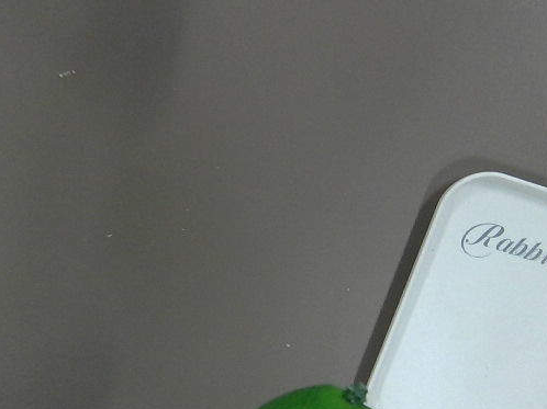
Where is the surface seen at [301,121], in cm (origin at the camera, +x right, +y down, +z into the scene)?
(2.0, -5.9, 36.0)

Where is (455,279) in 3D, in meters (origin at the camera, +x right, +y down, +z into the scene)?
(0.134, 0.055, 0.381)

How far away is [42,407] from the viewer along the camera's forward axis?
39.9 cm

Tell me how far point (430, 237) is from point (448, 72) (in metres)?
0.115

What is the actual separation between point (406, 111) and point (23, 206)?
11.18 inches

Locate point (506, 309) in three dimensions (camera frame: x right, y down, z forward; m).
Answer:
(0.175, 0.079, 0.385)

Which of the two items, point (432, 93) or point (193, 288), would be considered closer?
point (432, 93)

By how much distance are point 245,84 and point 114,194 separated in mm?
123

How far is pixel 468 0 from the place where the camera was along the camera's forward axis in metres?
0.347

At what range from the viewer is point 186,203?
370 mm

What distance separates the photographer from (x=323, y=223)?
374mm

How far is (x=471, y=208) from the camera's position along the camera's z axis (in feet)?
1.218

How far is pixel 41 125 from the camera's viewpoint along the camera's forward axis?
0.360 meters

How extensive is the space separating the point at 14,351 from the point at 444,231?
0.339 meters

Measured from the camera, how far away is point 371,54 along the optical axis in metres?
0.353

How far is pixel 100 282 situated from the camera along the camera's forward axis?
0.381 metres

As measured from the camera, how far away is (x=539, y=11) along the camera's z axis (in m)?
0.349

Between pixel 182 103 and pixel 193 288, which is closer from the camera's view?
pixel 182 103

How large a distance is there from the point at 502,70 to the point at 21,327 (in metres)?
0.398

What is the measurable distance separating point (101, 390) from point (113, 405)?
1.5 centimetres

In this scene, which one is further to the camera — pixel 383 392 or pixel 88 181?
pixel 383 392
